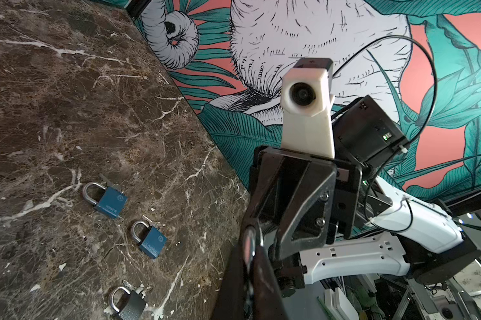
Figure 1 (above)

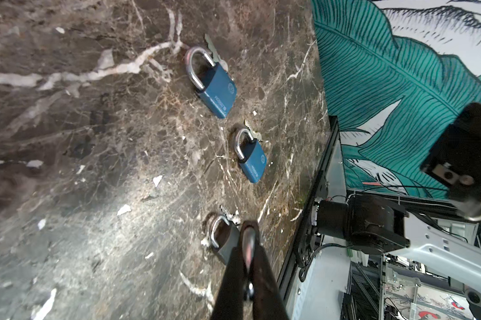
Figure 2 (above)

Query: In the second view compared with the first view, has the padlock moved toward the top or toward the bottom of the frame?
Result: toward the top
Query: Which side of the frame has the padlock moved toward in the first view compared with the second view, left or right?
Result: left
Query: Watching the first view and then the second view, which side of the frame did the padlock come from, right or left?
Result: left
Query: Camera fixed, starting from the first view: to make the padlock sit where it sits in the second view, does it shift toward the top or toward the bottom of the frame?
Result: toward the top
